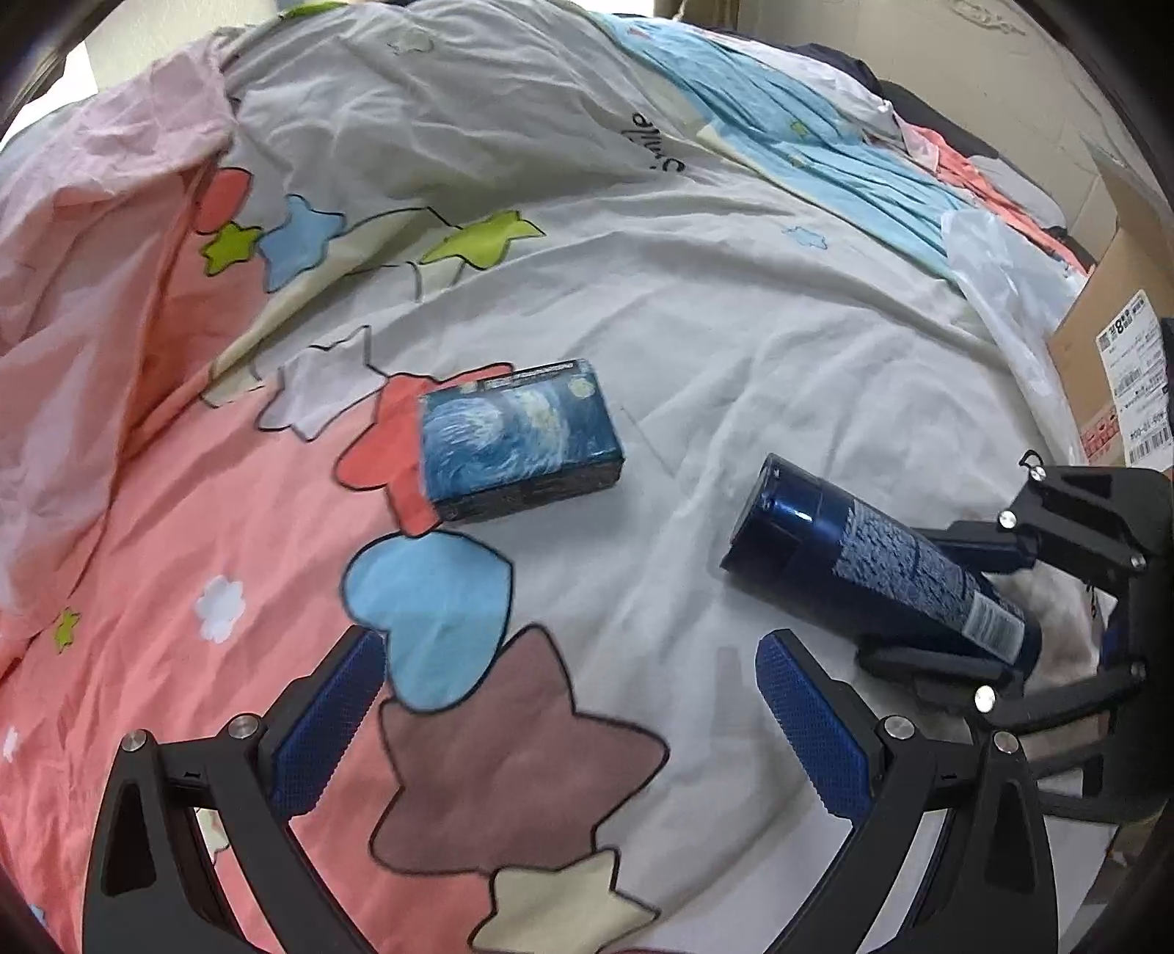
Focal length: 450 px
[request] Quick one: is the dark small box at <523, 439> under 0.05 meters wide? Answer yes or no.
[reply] no
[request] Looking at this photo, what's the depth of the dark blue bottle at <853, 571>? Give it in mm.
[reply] about 111 millimeters
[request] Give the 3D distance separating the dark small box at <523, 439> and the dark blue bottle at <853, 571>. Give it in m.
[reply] about 0.108 meters
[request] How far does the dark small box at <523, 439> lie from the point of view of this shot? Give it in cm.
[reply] about 13.9 centimeters
